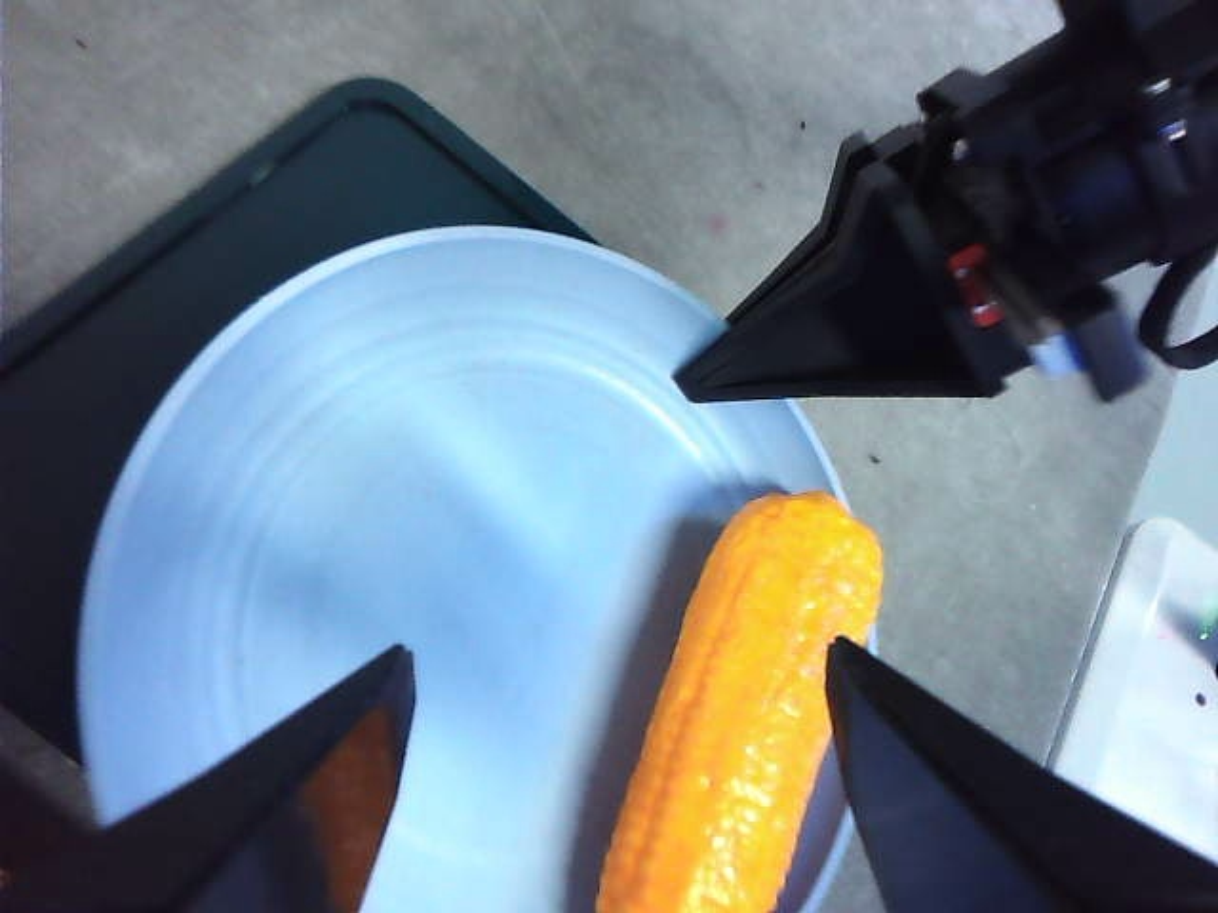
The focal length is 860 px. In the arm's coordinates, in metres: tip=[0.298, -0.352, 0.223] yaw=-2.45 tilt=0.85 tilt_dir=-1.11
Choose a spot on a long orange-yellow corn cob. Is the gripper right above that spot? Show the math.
Long orange-yellow corn cob: at (737, 733)
Spot straight below the gripper: (507, 771)
Offset right in the image ≈ 0.057 m
Offset up in the image ≈ 0.007 m
Image right, in the arm's axes = (cos(yaw), sin(yaw)) = (cos(-2.45), sin(-2.45)) = (-0.770, -0.638)
Image up, in the arm's axes = (-sin(yaw), cos(yaw)) = (0.638, -0.770)
Move = offset right × image right + offset up × image up = 0.057 × (-0.770, -0.638) + 0.007 × (0.638, -0.770) = (-0.039, -0.042) m
New position = tip + move = (0.298, -0.352) + (-0.039, -0.042) = (0.259, -0.394) m
Distance to move = √((-0.039)² + (-0.042)²) = 0.057 m
Lined up (within 0.02 m)? 0.057 ≥ 0.02, so no
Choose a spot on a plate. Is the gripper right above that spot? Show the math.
Plate: at (442, 451)
Spot straight below the gripper: (507, 771)
Offset right in the image ≈ -0.027 m
Offset up in the image ≈ 0.086 m
Image right, in the arm's axes = (cos(yaw), sin(yaw)) = (cos(-2.45), sin(-2.45)) = (-0.770, -0.638)
Image up, in the arm's axes = (-sin(yaw), cos(yaw)) = (0.638, -0.770)
Move = offset right × image right + offset up × image up = -0.027 × (-0.770, -0.638) + 0.086 × (0.638, -0.770) = (0.076, -0.049) m
New position = tip + move = (0.298, -0.352) + (0.076, -0.049) = (0.374, -0.401) m
Distance to move = √(0.076² + (-0.049)²) = 0.090 m
Lined up (within 0.02 m)? 0.090 ≥ 0.02, so no
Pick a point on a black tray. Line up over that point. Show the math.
Black tray: at (366, 166)
Spot straight below the gripper: (507, 771)
Offset right in the image ≈ -0.069 m
Offset up in the image ≈ 0.246 m
Image right, in the arm's axes = (cos(yaw), sin(yaw)) = (cos(-2.45), sin(-2.45)) = (-0.770, -0.638)
Image up, in the arm's axes = (-sin(yaw), cos(yaw)) = (0.638, -0.770)
Move = offset right × image right + offset up × image up = -0.069 × (-0.770, -0.638) + 0.246 × (0.638, -0.770) = (0.210, -0.145) m
New position = tip + move = (0.298, -0.352) + (0.210, -0.145) = (0.508, -0.497) m
Distance to move = √(0.210² + (-0.145)²) = 0.255 m
Lined up to begin with (within 0.02 m)? 0.255 ≥ 0.02, so no
